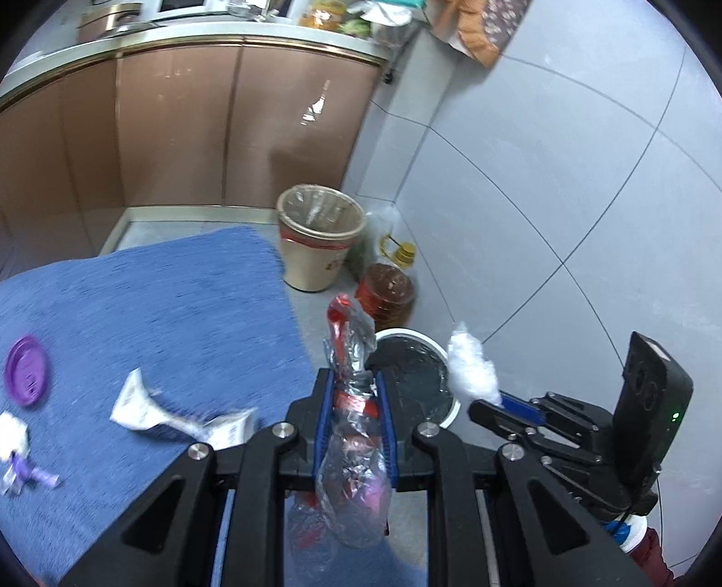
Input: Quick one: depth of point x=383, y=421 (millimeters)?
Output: 90
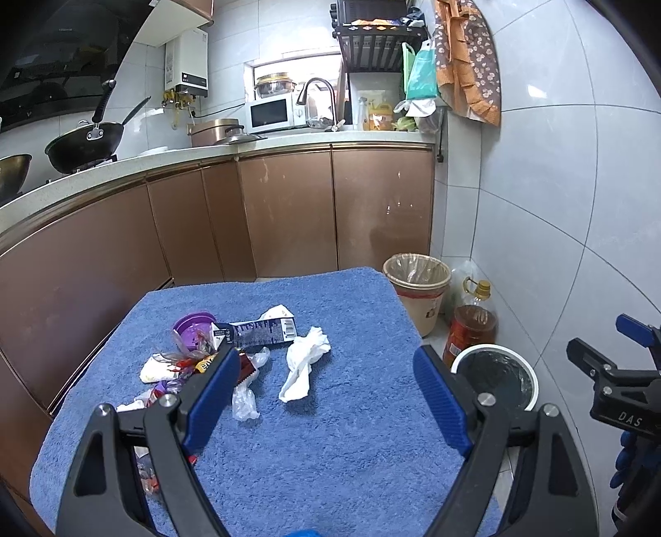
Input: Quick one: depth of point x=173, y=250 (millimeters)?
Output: 697
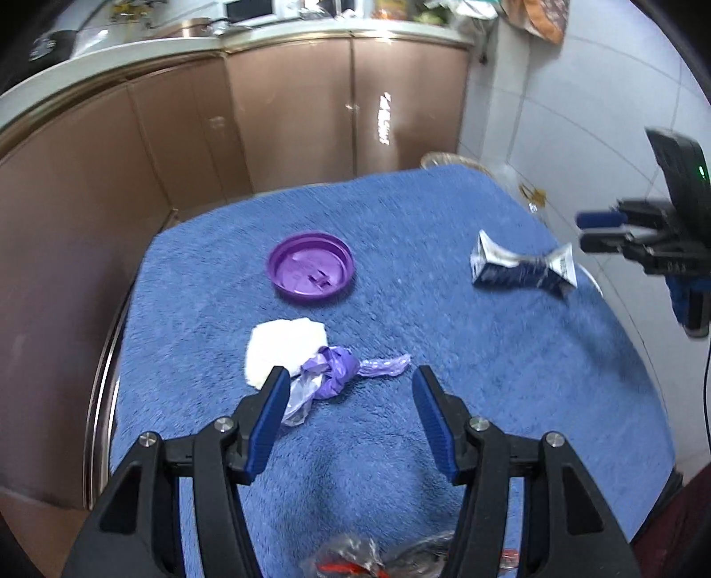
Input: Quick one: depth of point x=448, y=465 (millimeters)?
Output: 66
